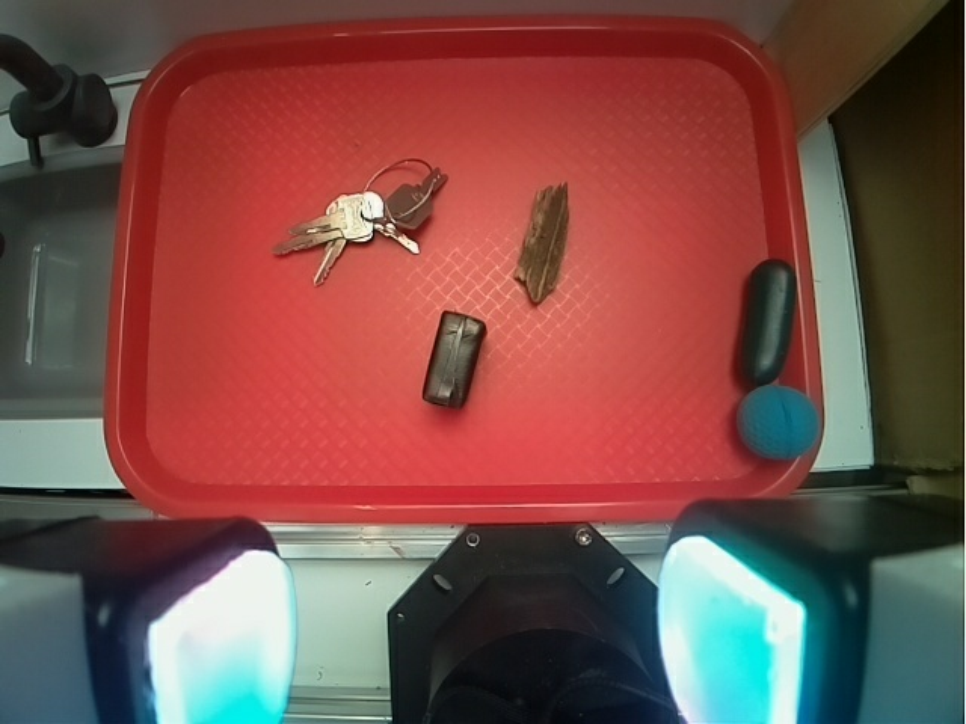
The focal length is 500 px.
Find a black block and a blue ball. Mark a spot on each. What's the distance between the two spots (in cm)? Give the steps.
Black block: pixel (453, 356), depth ≈ 27.1 cm
Blue ball: pixel (778, 421), depth ≈ 26.3 cm
Difference across the image ≈ 18.0 cm
Depth difference = 27.1 - 26.3 = 0.8 cm
Distance = √(difference across the image² + depth difference²) = √(18.0² + 0.8²) = 18.0 cm
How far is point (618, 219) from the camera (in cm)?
30.7
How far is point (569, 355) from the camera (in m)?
0.300
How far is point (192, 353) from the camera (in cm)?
30.5
